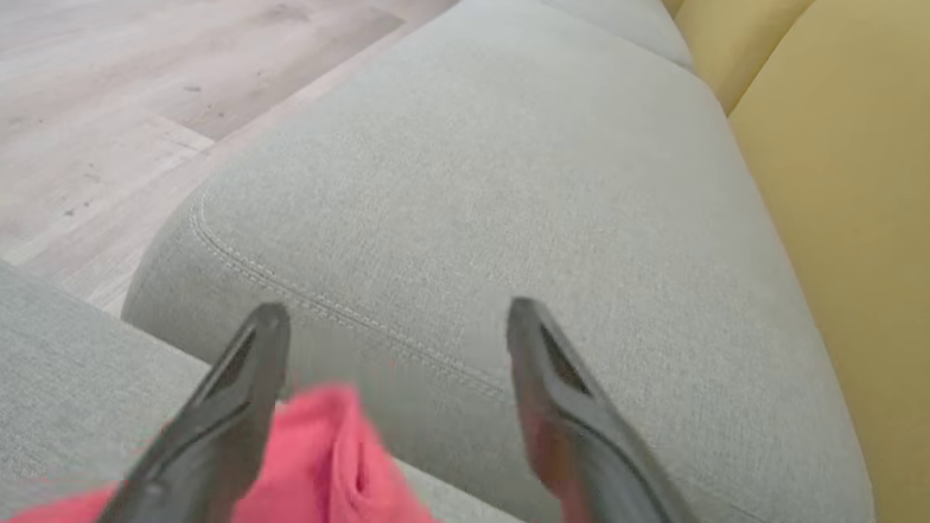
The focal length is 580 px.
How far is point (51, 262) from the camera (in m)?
0.754
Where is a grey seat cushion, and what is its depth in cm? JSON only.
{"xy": [513, 166], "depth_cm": 52.1}
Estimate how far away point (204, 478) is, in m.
0.074
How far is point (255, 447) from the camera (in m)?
0.088
